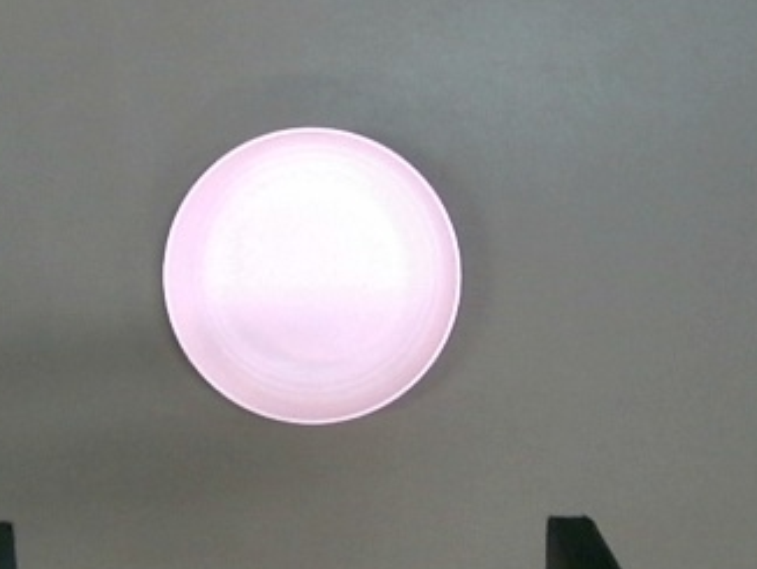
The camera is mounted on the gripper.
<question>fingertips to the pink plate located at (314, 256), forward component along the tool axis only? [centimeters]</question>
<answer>44.8cm</answer>
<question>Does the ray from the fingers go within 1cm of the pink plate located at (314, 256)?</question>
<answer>no</answer>
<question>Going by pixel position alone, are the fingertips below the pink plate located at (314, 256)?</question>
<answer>yes</answer>
